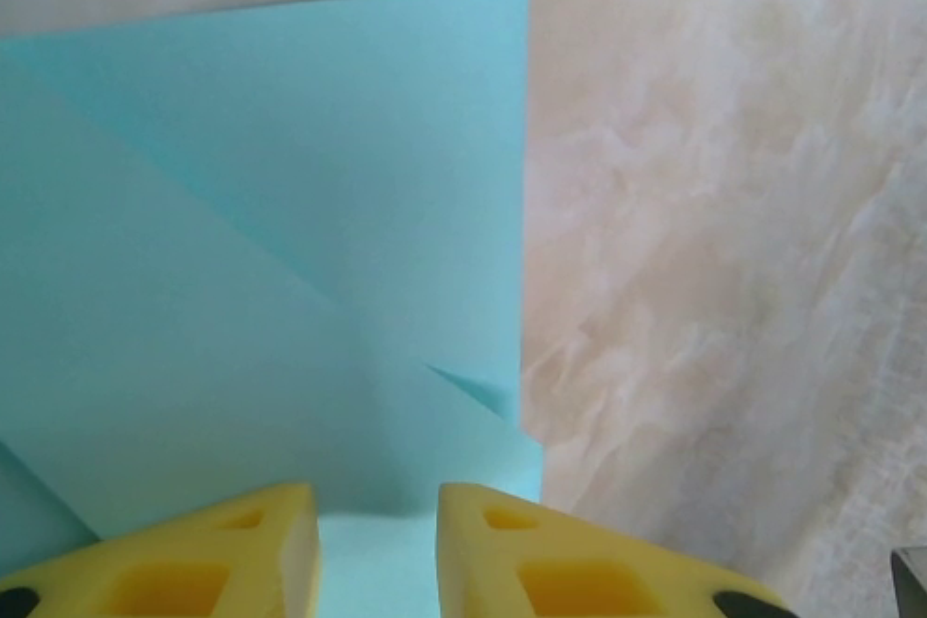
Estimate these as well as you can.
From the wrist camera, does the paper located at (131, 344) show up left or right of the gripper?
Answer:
That's left.
